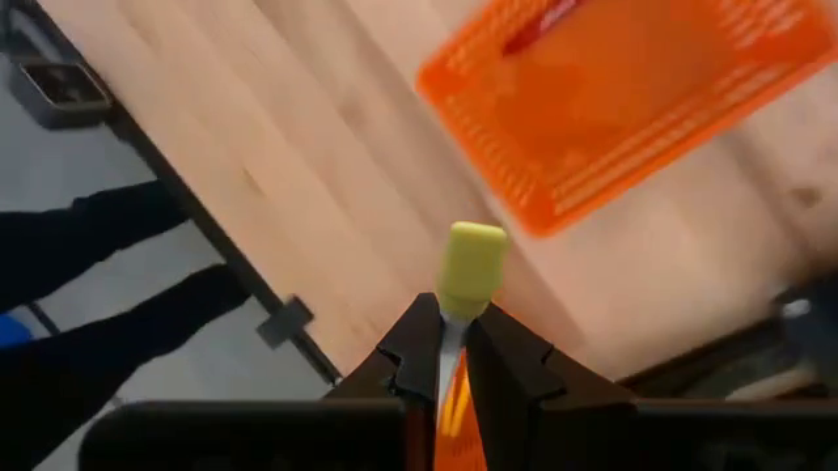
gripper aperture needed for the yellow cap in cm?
1.1

